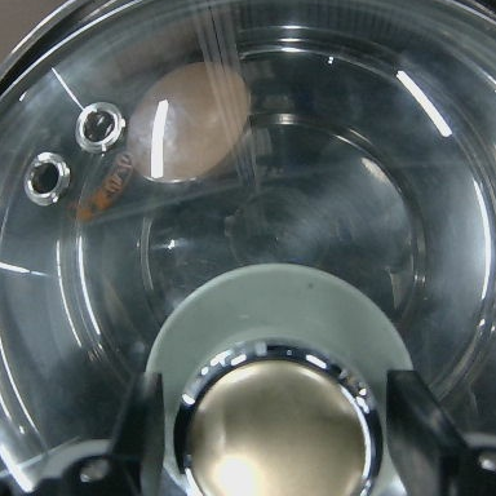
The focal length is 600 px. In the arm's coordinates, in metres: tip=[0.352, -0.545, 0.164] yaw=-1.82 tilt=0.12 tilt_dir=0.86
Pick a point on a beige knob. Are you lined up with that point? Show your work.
Beige knob: pixel (278, 424)
Spot straight below the gripper: (274, 406)
Error right in the image ≈ 0.001 m
Error up in the image ≈ 0.007 m, ignoring height (the point only appears below the landing spot because of the viewpoint)
Image right, in the arm's axes = (cos(yaw), sin(yaw)) = (cos(-1.82), sin(-1.82)) = (-0.247, -0.969)
Image up, in the arm's axes = (-sin(yaw), cos(yaw)) = (0.969, -0.247)
Move = error right × image right + error up × image up = 0.001 × (-0.247, -0.969) + 0.007 × (0.969, -0.247) = (0.007, -0.003) m
Goal = tip + move = (0.352, -0.545) + (0.007, -0.003) = (0.359, -0.548) m
Distance to move = √(0.007² + (-0.003)²) = 0.008 m
Lined up (within 0.02 m)? 0.008 < 0.02, so yes
